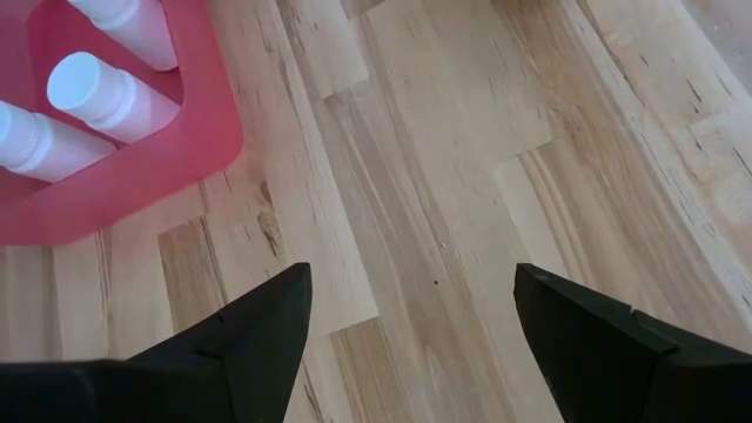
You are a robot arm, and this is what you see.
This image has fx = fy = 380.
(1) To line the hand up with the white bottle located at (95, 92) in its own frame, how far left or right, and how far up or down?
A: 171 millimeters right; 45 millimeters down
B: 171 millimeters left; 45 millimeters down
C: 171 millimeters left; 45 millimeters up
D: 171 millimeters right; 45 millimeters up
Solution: C
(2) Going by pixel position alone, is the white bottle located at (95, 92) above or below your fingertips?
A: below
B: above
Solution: B
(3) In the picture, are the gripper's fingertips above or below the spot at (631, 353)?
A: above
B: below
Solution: A
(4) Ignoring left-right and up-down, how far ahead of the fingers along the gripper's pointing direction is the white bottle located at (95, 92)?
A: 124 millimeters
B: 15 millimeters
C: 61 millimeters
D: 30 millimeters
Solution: A
